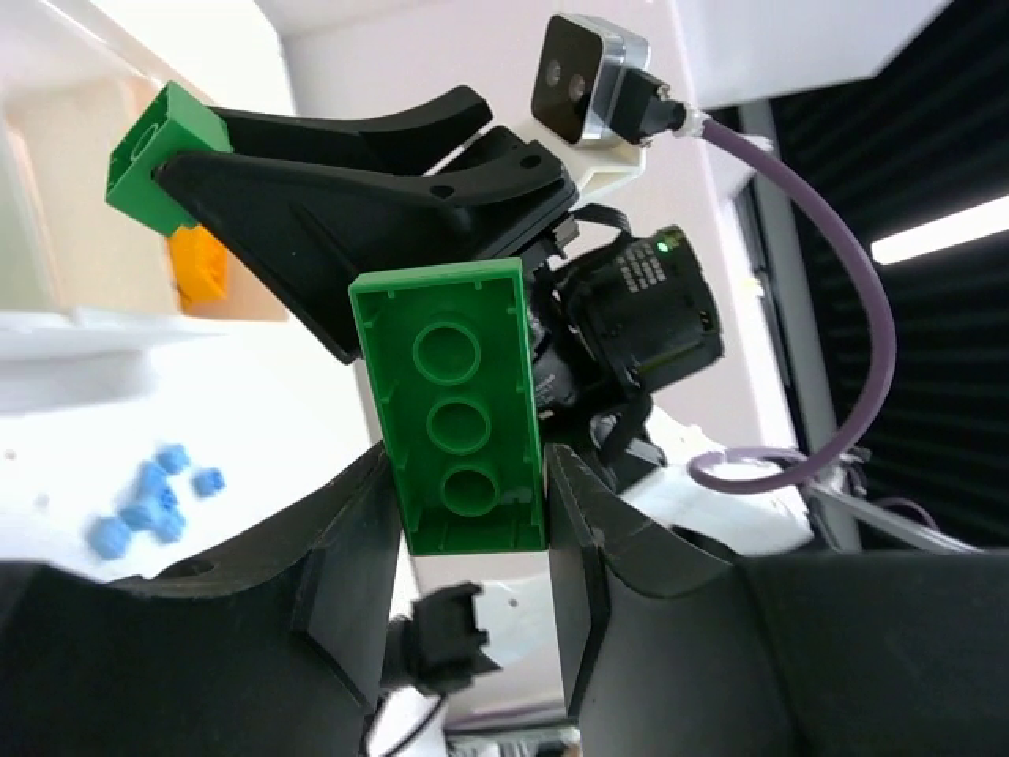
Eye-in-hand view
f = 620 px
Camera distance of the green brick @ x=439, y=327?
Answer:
roughly 11 centimeters
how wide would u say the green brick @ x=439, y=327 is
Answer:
roughly 3 centimeters
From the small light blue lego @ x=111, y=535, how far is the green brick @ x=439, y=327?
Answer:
roughly 29 centimeters
